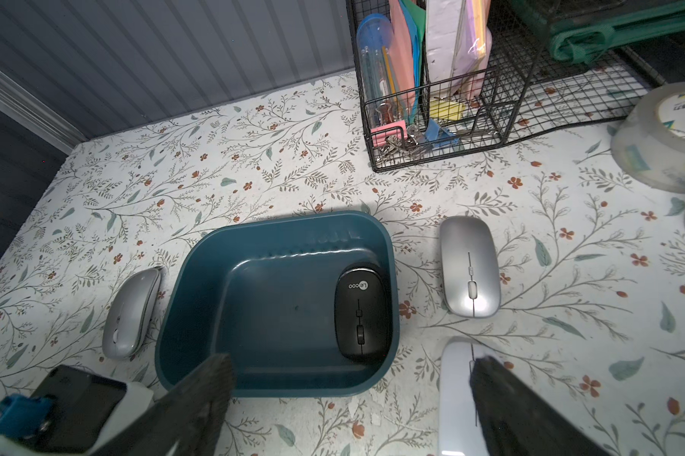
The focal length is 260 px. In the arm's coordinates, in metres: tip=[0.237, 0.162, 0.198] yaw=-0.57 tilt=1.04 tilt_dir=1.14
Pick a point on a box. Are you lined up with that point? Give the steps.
Box: pixel (272, 312)
Spot straight below the gripper: (398, 386)
Offset right in the image ≈ -0.147 m
Offset up in the image ≈ 0.072 m
Image right, in the arm's axes = (cos(yaw), sin(yaw)) = (cos(-0.57), sin(-0.57)) = (0.842, -0.540)
Image up, in the arm's axes = (-sin(yaw), cos(yaw)) = (0.540, 0.842)
Move = offset right · image right + offset up · image up = -0.147 · (0.842, -0.540) + 0.072 · (0.540, 0.842) = (-0.085, 0.140) m
Goal = tip + move = (0.237, 0.162) + (-0.085, 0.140) = (0.152, 0.302) m
Length of the move = √((-0.085)² + 0.140²) = 0.164 m
Lined up (within 0.02 m)? 0.164 ≥ 0.02, so no
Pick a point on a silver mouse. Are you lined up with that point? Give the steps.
Silver mouse: pixel (469, 268)
Spot straight below the gripper: (398, 386)
Offset right in the image ≈ 0.083 m
Offset up in the image ≈ 0.098 m
Image right, in the arm's axes = (cos(yaw), sin(yaw)) = (cos(-0.57), sin(-0.57)) = (0.842, -0.540)
Image up, in the arm's axes = (-sin(yaw), cos(yaw)) = (0.540, 0.842)
Move = offset right · image right + offset up · image up = 0.083 · (0.842, -0.540) + 0.098 · (0.540, 0.842) = (0.123, 0.038) m
Goal = tip + move = (0.237, 0.162) + (0.123, 0.038) = (0.360, 0.200) m
Length of the move = √(0.123² + 0.038²) = 0.129 m
Lined up (within 0.02 m)? 0.129 ≥ 0.02, so no
